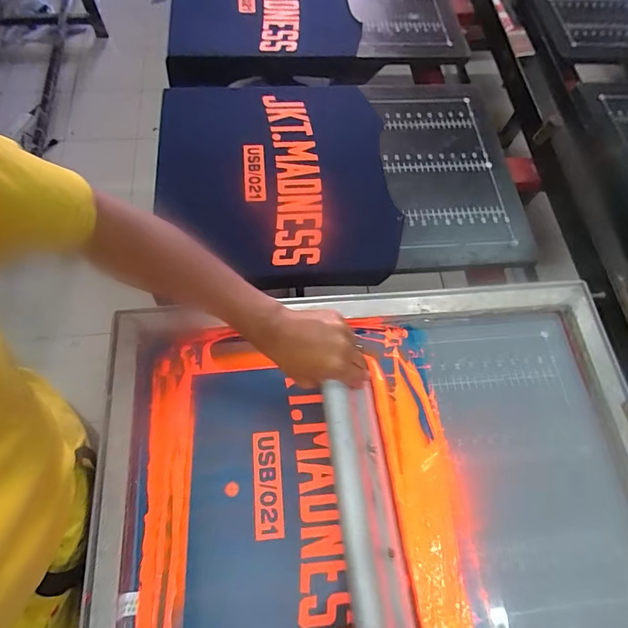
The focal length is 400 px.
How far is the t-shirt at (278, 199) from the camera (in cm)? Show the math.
Edges: (153, 209), (398, 209)
Actual span ≈ 41.2 cm
Apparent span = 398 - 153 = 245 px
Depth = focal length * actual span / apparent span = 400 * 41.2 / 245 = 67.3 cm
